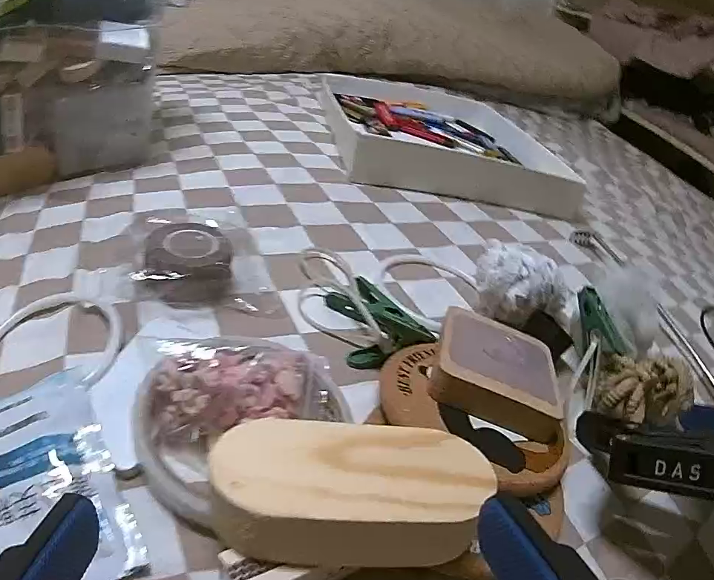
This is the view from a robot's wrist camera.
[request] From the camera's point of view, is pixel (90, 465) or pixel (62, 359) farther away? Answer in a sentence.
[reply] I think pixel (62, 359).
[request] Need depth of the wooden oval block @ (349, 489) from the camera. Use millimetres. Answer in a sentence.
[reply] The camera is 121 mm from the wooden oval block @ (349, 489).
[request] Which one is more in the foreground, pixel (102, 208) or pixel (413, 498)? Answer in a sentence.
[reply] Pixel (413, 498) is in front.
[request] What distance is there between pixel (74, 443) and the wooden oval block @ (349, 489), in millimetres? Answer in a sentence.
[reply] My estimate is 106 mm.
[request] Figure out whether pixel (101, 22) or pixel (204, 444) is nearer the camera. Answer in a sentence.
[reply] It looks like pixel (204, 444) is nearer.
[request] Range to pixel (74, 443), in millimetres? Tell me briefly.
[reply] Around 140 mm.
